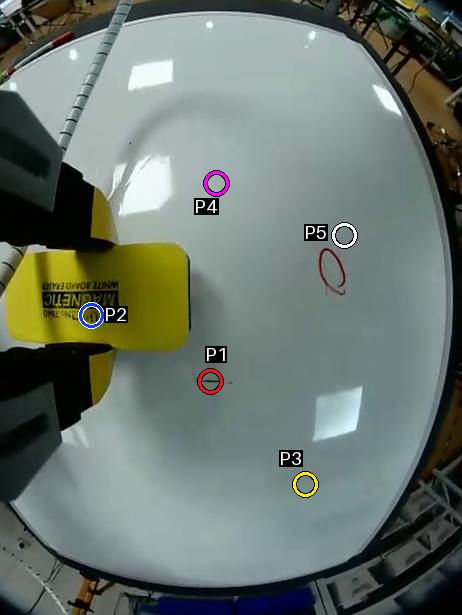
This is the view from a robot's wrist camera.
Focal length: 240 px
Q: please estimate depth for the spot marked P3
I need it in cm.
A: approximately 16.2 centimetres
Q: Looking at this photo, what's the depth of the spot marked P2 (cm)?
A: approximately 8.6 centimetres
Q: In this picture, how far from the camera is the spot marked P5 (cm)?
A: approximately 15.0 centimetres
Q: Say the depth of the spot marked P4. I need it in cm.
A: approximately 14.1 centimetres
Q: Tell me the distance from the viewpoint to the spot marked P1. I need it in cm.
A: approximately 14.9 centimetres
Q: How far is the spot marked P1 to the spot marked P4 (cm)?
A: approximately 13.0 centimetres
